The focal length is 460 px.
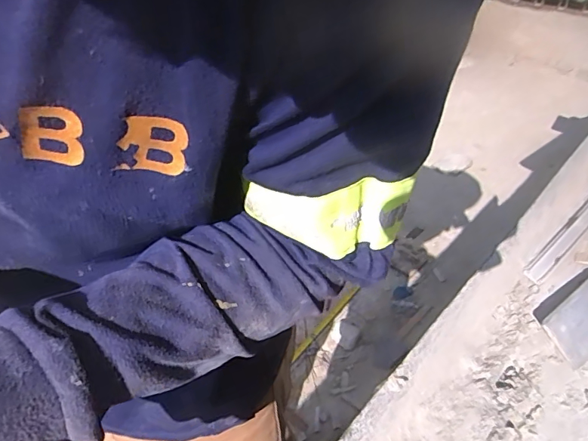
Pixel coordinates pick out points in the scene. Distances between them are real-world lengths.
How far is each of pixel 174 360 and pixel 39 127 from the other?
0.124 metres

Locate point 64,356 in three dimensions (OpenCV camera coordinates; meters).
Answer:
(-0.095, 0.057, 0.196)

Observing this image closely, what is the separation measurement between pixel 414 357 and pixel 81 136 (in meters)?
0.208

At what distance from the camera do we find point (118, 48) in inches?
6.69

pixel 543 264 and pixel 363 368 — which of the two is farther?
pixel 363 368

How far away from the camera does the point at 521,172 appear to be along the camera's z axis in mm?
2334

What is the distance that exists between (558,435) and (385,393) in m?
0.110

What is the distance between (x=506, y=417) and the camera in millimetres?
260

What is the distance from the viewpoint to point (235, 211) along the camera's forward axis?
0.958ft

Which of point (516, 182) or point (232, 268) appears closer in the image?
point (232, 268)

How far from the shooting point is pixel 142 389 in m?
0.228

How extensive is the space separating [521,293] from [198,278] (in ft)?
0.773

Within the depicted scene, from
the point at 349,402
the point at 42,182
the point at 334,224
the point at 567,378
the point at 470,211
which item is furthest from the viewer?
the point at 470,211

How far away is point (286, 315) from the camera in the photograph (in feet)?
0.905

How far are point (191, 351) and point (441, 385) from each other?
15.3cm

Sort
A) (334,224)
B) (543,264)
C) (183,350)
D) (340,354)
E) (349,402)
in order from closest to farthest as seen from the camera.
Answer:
(183,350), (334,224), (543,264), (349,402), (340,354)

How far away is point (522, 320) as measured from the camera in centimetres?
31.8

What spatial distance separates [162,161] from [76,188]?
0.133ft

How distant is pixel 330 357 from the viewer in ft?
5.090

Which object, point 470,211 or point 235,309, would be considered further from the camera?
point 470,211

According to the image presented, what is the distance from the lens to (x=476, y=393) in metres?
0.277

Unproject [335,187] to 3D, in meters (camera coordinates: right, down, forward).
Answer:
(0.022, -0.018, 0.246)

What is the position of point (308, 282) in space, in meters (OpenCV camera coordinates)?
(0.009, 0.037, 0.276)
